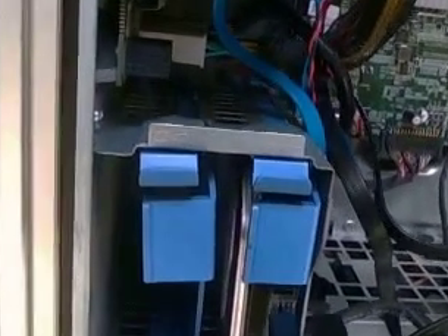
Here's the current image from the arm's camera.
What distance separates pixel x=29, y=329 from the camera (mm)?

359

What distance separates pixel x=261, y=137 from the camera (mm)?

163

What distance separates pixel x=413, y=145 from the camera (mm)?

304

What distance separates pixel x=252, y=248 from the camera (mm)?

172

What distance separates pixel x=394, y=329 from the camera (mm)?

249

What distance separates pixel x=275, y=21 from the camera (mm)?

222

